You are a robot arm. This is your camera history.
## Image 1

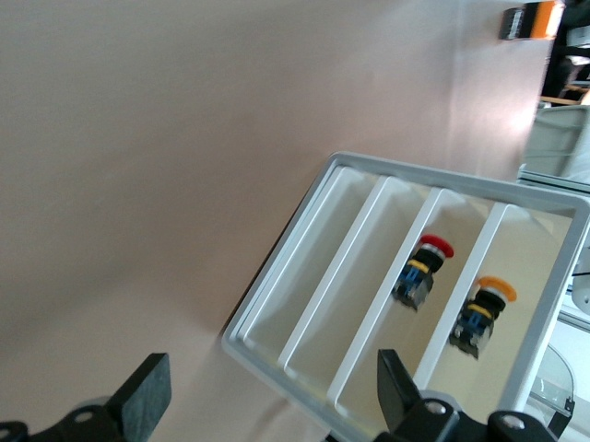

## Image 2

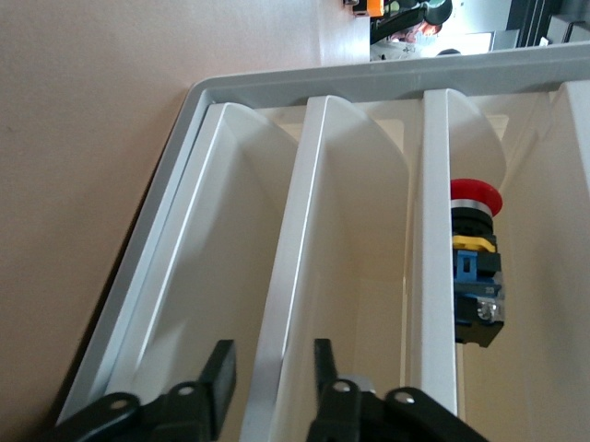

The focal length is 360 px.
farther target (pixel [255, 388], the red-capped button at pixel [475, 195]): the red-capped button at pixel [475, 195]
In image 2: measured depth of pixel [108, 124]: 0.165 metres
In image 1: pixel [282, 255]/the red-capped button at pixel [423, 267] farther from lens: pixel [282, 255]
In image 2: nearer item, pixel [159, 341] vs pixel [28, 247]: pixel [28, 247]
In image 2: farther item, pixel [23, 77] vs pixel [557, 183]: pixel [557, 183]
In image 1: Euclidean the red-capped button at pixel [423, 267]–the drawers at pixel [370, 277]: 0.063 metres
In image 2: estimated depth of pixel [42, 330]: 0.140 metres
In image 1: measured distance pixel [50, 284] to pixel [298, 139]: 0.284 metres
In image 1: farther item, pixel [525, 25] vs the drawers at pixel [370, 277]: pixel [525, 25]
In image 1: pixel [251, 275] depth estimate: 0.431 metres
